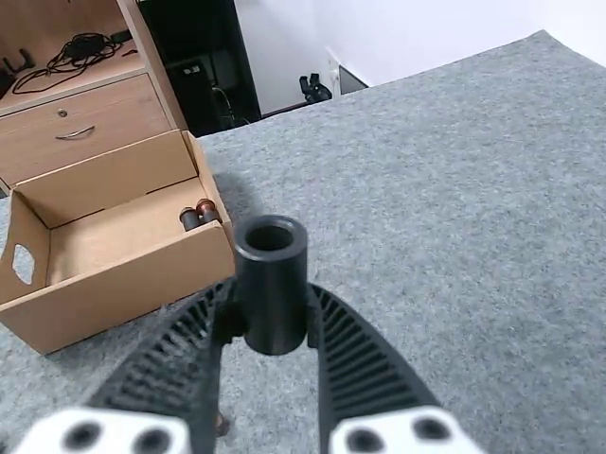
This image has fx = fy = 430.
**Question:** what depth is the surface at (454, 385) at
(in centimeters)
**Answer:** 29.0 centimeters.

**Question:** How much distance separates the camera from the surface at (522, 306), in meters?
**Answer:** 0.324 meters.

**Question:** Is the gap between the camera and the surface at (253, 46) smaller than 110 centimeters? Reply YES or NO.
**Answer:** NO.

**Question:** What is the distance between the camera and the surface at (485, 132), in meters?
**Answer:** 0.481 meters.

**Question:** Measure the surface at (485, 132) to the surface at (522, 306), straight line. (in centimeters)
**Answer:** 23.0 centimeters.

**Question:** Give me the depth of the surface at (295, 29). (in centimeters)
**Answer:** 155.2 centimeters.

